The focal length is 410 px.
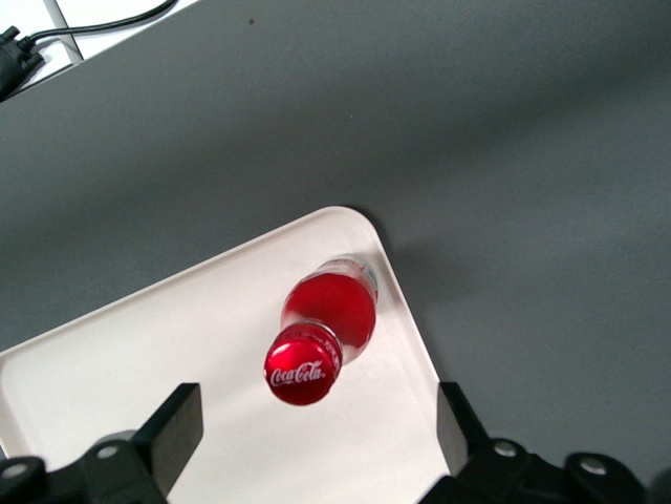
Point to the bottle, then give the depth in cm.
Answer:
[318, 345], 16.6 cm

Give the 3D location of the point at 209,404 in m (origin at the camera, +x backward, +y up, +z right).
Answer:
(-0.340, -0.129, -0.111)

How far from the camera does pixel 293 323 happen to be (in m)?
0.181

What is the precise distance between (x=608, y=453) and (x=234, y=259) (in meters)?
0.336

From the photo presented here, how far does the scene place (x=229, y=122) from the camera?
0.321 m

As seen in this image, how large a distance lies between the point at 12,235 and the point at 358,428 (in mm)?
335

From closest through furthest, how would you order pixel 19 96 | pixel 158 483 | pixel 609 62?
pixel 158 483
pixel 609 62
pixel 19 96

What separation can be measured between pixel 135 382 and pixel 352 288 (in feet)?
0.775

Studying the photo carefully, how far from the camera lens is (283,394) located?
0.552 feet

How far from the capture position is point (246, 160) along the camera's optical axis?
12.67 inches

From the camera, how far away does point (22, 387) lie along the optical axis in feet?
1.154

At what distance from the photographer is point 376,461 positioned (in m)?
0.331

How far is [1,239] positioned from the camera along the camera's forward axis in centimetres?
34.2

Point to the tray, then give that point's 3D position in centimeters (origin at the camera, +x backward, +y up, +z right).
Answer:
(135, 366), at (-34.2, -9.8, -17.4)

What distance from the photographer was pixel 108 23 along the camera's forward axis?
0.339 meters

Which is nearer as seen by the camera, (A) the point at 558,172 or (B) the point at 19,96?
(A) the point at 558,172

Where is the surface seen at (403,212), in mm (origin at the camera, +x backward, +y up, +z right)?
(-315, 31, 49)

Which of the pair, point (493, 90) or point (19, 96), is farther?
point (19, 96)
